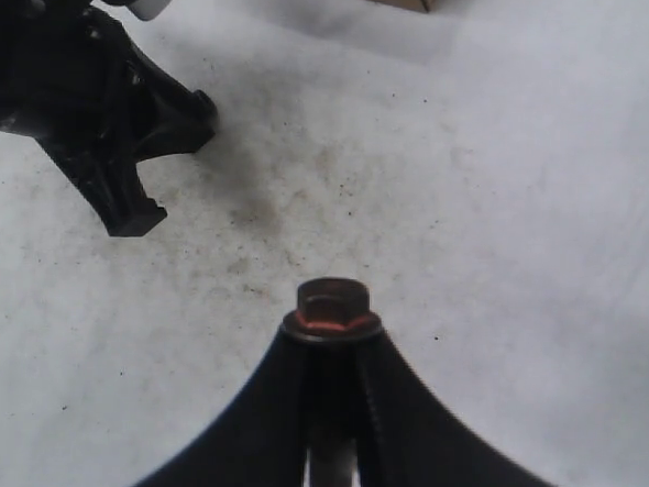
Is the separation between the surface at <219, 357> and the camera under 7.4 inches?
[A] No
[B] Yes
A
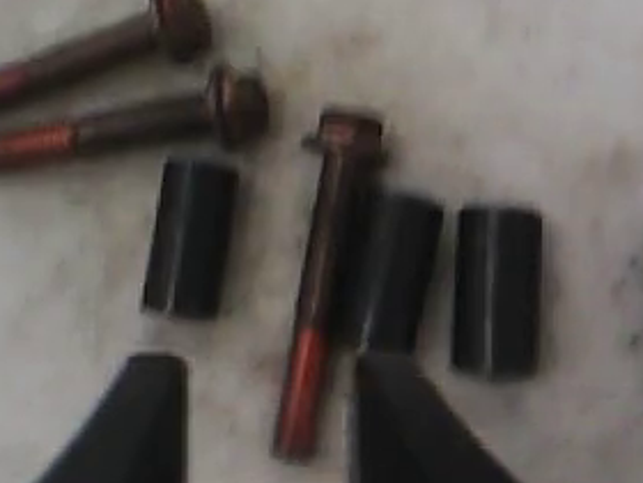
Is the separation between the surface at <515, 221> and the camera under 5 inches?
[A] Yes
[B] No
B
